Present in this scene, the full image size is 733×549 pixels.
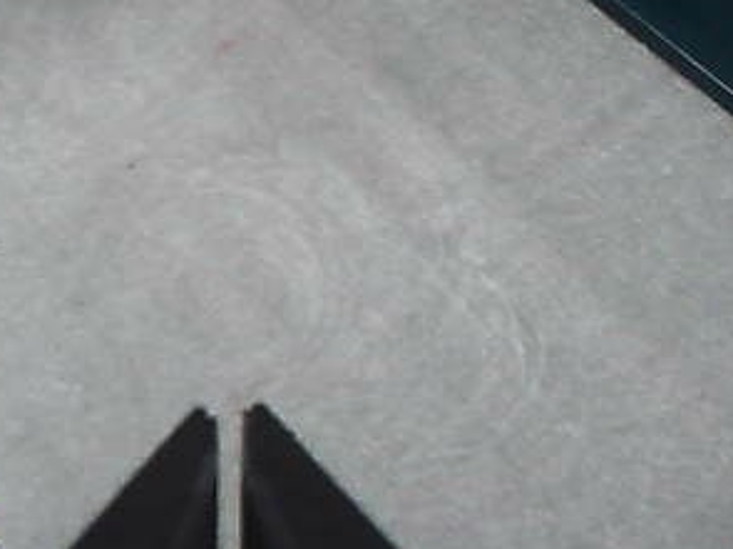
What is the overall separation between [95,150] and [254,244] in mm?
62

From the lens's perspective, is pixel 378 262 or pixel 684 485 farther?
pixel 378 262

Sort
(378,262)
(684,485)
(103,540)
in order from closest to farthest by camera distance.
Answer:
(103,540) < (684,485) < (378,262)

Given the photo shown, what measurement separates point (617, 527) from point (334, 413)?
78mm

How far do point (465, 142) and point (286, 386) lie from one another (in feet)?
0.294

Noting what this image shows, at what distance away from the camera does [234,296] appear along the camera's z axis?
1.078 ft

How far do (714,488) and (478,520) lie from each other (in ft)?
0.195

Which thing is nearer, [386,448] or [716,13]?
[386,448]

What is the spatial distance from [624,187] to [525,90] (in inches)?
1.61

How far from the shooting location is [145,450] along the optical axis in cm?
31.9

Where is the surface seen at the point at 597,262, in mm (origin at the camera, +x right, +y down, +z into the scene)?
(64, -4, 324)

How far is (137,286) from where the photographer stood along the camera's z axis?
0.332 m

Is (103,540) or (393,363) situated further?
(393,363)

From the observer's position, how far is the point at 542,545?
1.000ft

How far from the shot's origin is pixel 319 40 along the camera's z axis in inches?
13.81

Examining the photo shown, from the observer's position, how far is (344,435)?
0.316m

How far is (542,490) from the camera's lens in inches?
12.15

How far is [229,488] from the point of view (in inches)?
12.33

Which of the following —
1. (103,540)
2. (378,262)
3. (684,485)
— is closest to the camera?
(103,540)

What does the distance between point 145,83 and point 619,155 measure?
0.481 ft

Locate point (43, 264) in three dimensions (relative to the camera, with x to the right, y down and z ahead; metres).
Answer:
(-0.099, -0.003, 0.337)

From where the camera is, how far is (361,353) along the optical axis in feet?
1.056

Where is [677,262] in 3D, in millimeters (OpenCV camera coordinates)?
(84, -4, 323)
